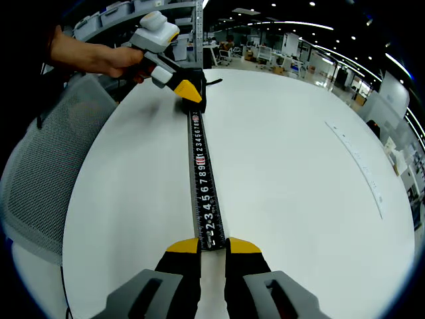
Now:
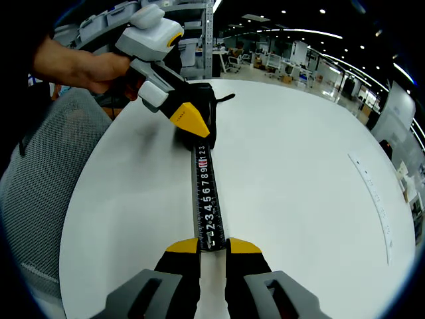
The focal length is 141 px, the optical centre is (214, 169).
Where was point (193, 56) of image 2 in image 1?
[185, 50]
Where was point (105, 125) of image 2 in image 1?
[112, 107]
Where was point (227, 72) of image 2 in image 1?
[218, 65]
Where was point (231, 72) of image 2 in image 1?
[222, 65]
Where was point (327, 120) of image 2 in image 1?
[307, 98]
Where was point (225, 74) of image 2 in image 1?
[216, 67]
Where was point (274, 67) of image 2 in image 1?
[265, 59]
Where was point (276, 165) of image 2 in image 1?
[254, 121]
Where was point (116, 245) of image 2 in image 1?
[127, 179]
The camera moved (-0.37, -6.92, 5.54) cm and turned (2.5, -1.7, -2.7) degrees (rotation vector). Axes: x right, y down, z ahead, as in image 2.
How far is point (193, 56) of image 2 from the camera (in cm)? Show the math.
In image 1: (185, 50)
Lens distortion: too large to triangulate
Depth ≈ 83.2 cm
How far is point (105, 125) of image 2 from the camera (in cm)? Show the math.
In image 1: (112, 107)
Lens distortion: too large to triangulate
Depth ≈ 26.5 cm
